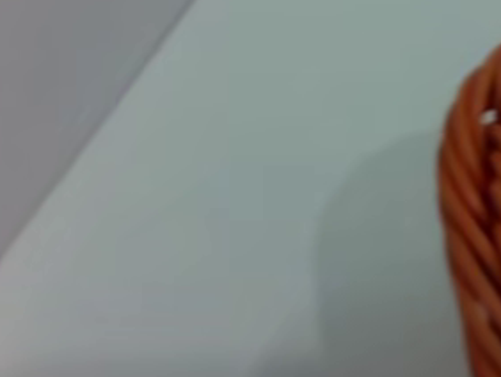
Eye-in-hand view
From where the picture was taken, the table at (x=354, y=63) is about 364 millimeters away.
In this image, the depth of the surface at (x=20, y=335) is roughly 333 millimeters.
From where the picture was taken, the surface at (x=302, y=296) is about 326 millimeters away.
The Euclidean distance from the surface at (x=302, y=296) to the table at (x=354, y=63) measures 86 millimeters.
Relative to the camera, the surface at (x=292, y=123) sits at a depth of 355 millimeters.
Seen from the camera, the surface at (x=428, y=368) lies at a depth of 310 millimeters.
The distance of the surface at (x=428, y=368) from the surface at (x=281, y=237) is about 61 millimeters.
